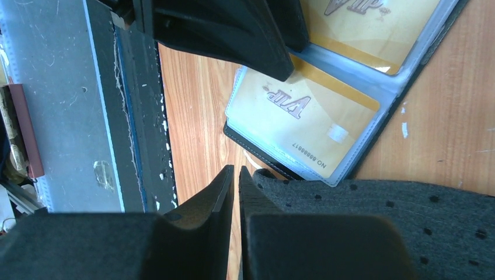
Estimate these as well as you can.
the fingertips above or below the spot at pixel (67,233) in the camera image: above
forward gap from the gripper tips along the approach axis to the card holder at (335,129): 0.019 meters
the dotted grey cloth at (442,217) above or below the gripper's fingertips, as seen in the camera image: below
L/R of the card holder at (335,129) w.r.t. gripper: right
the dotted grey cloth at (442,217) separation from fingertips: 0.115 meters
